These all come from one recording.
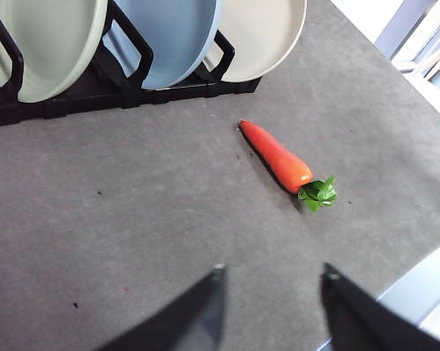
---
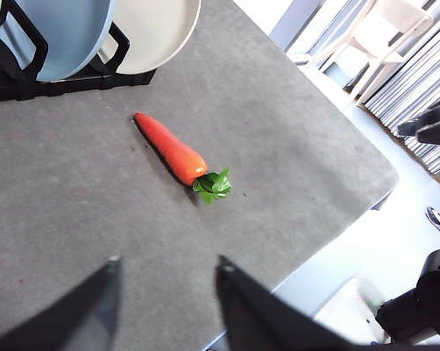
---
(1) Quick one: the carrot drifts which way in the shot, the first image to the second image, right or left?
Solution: left
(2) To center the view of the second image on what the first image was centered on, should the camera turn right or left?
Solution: left
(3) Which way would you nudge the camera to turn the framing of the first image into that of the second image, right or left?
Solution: right
